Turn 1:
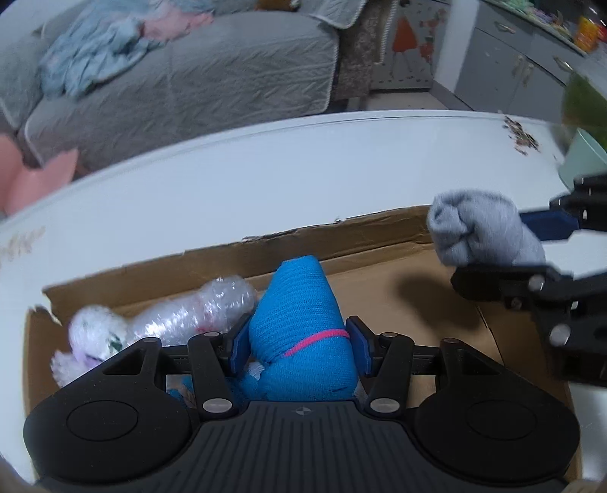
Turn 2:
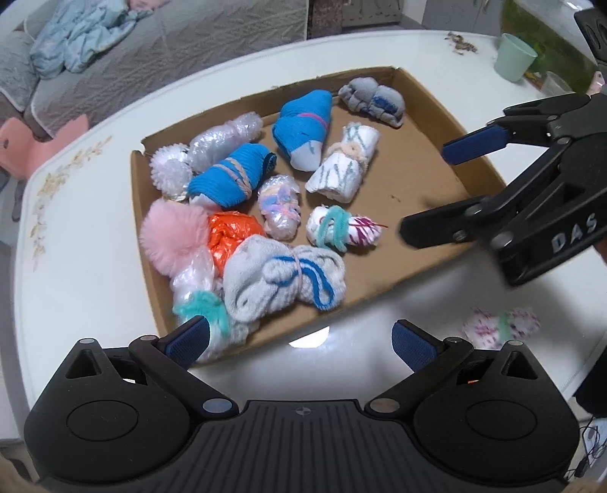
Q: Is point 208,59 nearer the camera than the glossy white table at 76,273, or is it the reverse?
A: the glossy white table at 76,273
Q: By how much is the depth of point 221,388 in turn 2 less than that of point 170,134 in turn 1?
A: 617 mm
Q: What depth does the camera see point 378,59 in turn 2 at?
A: 350 mm
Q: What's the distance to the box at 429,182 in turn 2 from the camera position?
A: 263 mm
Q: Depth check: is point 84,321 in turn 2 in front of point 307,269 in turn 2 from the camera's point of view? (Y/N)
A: N
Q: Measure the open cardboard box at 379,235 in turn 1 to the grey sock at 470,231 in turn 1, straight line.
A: 80 mm
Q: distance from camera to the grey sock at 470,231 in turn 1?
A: 104 mm
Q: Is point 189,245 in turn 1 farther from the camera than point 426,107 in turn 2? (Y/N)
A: N
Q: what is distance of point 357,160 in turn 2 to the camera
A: 233 mm
